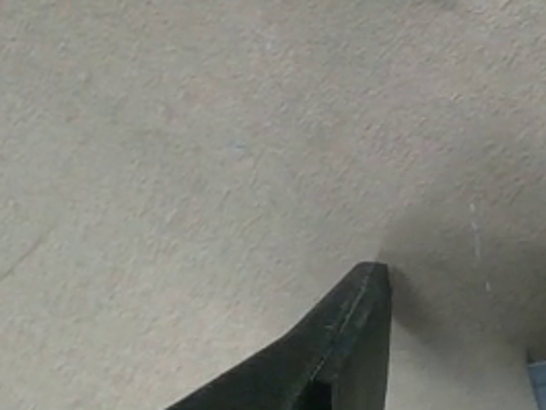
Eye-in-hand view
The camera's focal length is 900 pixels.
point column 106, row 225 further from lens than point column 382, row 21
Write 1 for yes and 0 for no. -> 1
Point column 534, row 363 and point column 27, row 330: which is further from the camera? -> point column 27, row 330
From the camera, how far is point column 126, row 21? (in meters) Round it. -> 0.15 m
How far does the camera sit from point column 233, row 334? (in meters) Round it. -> 0.17 m
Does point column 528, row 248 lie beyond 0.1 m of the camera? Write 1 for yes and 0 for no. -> 1
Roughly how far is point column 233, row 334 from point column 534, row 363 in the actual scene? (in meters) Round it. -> 0.05 m
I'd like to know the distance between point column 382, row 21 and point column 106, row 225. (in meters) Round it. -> 0.06 m
